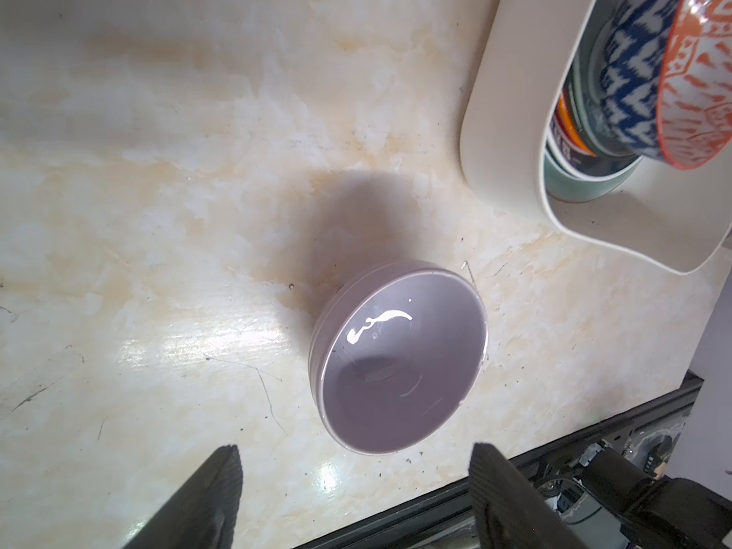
- Is the gripper currently to the right of the patterned bowl at <693, 41>, so that it must move left? Return a boolean.
= false
- How far does the TCP still need to travel forward to reach the level of the lavender bowl at <398, 345>? Use metres. Number only.
= 0.134
- What's the distance from my viewpoint to the red-patterned bowl at <730, 22>? Use metres. Number only.
= 0.203
- how far do the fingers have to go forward to get to the patterned bowl at <693, 41>
Use metres. Number only.
= 0.192
- left/right + up/down from the gripper's centerline to the red-patterned bowl at <730, 22>
Use metres.
= 0.234 right, 0.126 up
- The lavender bowl at <398, 345>, left or right of the fingertips, and how much? Use metres.
= 0.037 right
